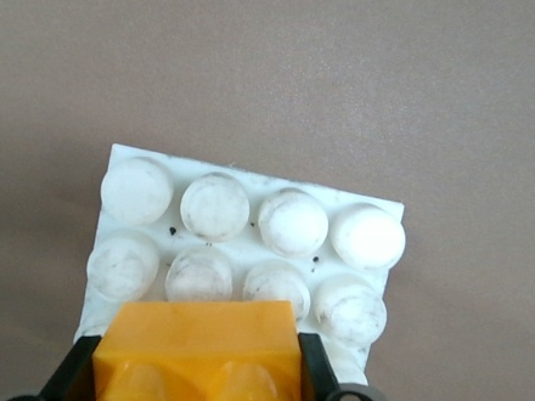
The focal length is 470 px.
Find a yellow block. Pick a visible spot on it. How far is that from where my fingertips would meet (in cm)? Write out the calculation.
Where the fingertips would meet: at (200, 354), depth ≈ 16.4 cm
Yellow block: at (190, 372), depth ≈ 13.1 cm
Ahead = object depth - fingertip depth = 13.1 - 16.4 = -3.3 cm
Right of the fingertips ≈ -0.1 cm
Down from the fingertips ≈ -0.7 cm
Straight-line distance = √(ahead² + right² + down²) = √((-3.3)² + (-0.1)² + (-0.7)²) = 3.4 cm
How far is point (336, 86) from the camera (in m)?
0.20
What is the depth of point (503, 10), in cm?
19.7
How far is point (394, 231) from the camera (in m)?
0.18
